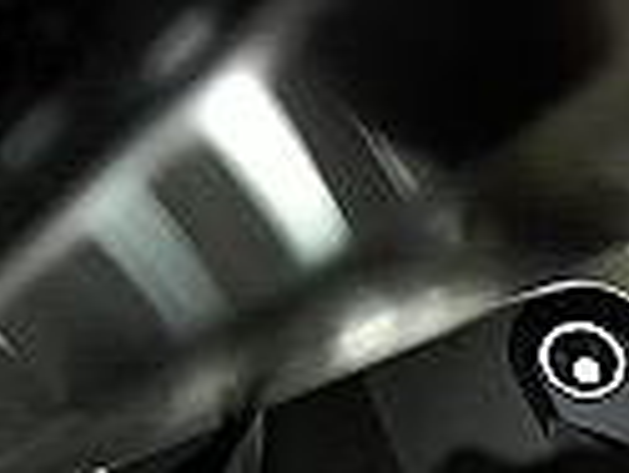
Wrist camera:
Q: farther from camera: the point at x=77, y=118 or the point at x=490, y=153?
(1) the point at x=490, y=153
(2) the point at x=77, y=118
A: 2
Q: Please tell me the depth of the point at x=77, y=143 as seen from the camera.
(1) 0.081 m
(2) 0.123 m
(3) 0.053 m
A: 1
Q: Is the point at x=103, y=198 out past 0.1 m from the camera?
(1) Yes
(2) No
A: 2
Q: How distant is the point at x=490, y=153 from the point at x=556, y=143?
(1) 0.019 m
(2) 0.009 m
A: 2
